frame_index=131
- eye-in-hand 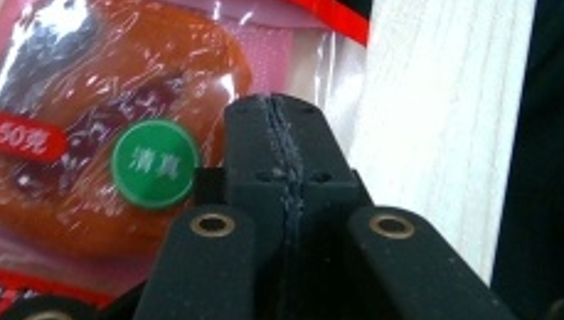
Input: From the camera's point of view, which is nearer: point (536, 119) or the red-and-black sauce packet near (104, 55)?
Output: The red-and-black sauce packet near (104, 55).
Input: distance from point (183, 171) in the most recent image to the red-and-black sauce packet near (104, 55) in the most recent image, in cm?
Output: Approx. 3.8 centimetres.
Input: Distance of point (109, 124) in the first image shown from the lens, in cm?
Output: Approx. 11.6 centimetres.
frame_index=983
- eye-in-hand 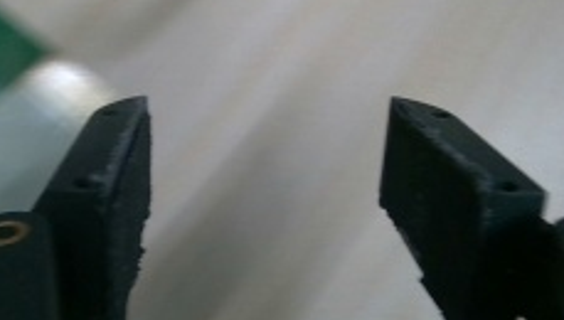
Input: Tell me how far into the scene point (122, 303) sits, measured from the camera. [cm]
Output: Approx. 7.9 centimetres.
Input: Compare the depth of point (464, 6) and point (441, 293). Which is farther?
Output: Point (464, 6).
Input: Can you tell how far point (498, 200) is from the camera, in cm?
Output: Approx. 7.5 centimetres.
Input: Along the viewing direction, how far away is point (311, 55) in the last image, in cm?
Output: Approx. 16.9 centimetres.
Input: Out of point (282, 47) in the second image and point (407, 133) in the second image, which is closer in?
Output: Point (407, 133) in the second image.
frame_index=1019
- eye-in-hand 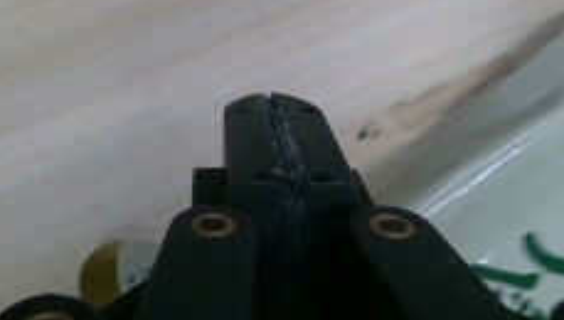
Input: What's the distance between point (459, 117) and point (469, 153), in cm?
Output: Approx. 1.1 centimetres.
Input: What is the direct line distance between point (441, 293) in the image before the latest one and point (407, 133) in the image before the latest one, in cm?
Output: Approx. 2.6 centimetres.
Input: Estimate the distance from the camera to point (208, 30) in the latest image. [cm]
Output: Approx. 15.5 centimetres.
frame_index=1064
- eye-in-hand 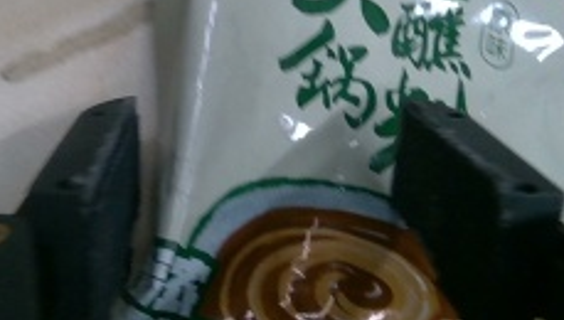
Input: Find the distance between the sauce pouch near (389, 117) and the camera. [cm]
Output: Approx. 10.1 centimetres.
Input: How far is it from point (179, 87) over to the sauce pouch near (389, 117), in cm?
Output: Approx. 3.9 centimetres.
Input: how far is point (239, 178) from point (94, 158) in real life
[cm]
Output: Approx. 2.6 centimetres.
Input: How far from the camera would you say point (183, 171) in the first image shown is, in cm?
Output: Approx. 10.1 centimetres.
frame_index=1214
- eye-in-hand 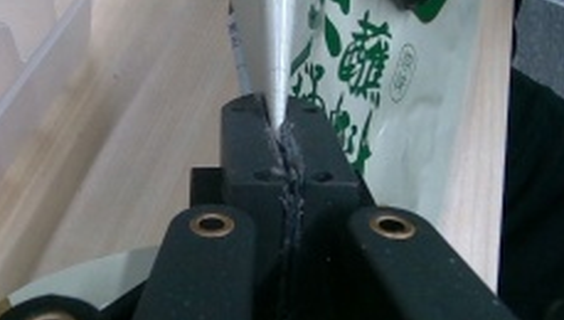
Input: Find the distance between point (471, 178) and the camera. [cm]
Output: Approx. 25.4 centimetres.
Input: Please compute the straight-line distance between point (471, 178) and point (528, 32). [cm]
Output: Approx. 110.7 centimetres.
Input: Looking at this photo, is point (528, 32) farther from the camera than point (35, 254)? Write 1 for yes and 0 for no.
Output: 1
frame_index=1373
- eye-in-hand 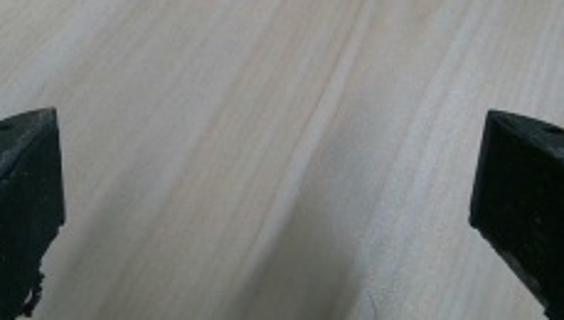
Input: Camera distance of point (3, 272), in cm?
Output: Approx. 6.8 centimetres.
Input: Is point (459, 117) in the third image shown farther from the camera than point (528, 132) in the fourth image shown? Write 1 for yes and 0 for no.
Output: 1
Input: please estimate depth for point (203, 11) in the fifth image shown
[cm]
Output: Approx. 26.4 centimetres.
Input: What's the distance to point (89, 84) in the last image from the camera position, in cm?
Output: Approx. 12.9 centimetres.
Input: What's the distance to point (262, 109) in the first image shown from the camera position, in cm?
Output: Approx. 9.7 centimetres.
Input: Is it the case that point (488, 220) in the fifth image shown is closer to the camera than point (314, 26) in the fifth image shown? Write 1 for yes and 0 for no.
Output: 0
